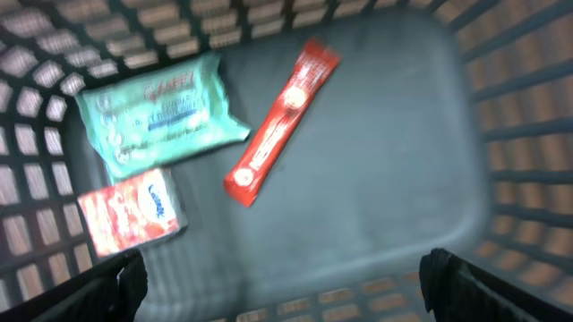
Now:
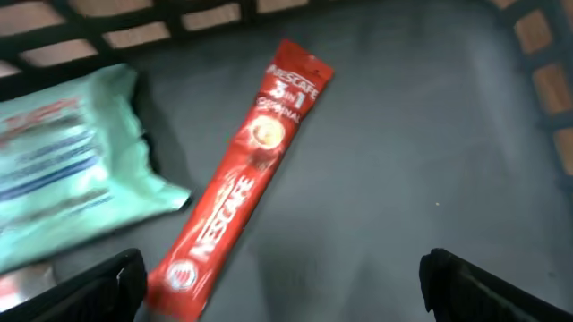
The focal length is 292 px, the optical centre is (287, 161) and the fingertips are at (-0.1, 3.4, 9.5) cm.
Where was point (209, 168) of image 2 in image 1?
[260, 117]
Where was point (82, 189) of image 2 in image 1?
[194, 124]
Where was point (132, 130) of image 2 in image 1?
[219, 93]
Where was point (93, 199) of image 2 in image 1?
[199, 129]
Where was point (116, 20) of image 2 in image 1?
[216, 31]
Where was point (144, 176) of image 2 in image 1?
[226, 119]
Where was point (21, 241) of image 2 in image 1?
[162, 150]
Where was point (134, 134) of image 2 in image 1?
[221, 95]
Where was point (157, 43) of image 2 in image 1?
[232, 44]
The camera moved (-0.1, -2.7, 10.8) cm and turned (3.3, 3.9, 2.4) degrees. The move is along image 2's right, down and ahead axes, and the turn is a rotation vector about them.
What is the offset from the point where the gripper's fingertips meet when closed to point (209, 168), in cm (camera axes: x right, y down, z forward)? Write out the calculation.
Same point in image 1: (260, 117)
Lens distortion: small
Corrected for the turn = (260, 117) rotated by (-3.3, -3.9, -2.4) degrees = (239, 135)
Parallax in y = 135 − 168 = -33 px
Pixels from centre = 135 − 161 = -26 px
Depth = (focal length × move down − pixels from centre × move ahead) ÷ parallax = (292 × (-2.7) − (-26) × 10.8) ÷ (-33) = (-788.4 − (-280.8)) ÷ (-33) = -507.6 ÷ (-33) = 15.4 cm
Right of the camera = (x − centre x) × depth ÷ focal length = (209 − 287) × 15.4 ÷ 292 = -4.1 cm
Down from the camera = (y − centre y) × depth ÷ focal length = (168 − 161) × 15.4 ÷ 292 = 0.4 cm
From the fingertips = (right, down, depth) − fingertips = (-4.1, 0.4, 15.4) − (-0.1, 3.4, 9.5) = (-4.0, -3.0, 5.9) cm
Would the fingertips close on that exact spot? no
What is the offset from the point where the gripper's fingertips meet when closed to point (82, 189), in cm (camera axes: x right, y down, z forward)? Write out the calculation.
Same point in image 1: (194, 124)
Lens distortion: small
Corrected for the turn = (194, 124) rotated by (-3.3, -3.9, -2.4) degrees = (171, 145)
Parallax in x = 171 − 82 = 89 px
Pixels from centre = 171 − 287 = -116 px
Depth = (focal length × move right − pixels from centre × move ahead) ÷ parallax = (292 × (-0.1) − (-116) × 10.8) ÷ 89 = (-29.2 − (-1252.8)) ÷ 89 = 1223.6 ÷ 89 = 13.7 cm
Right of the camera = (x − centre x) × depth ÷ focal length = (82 − 287) × 13.7 ÷ 292 = -9.6 cm
Down from the camera = (y − centre y) × depth ÷ focal length = (189 − 161) × 13.7 ÷ 292 = 1.3 cm
From the fingertips = (right, down, depth) − fingertips = (-9.6, 1.3, 13.7) − (-0.1, 3.4, 9.5) = (-9.5, -2.1, 4.2) cm
Would the fingertips close on that exact spot? no
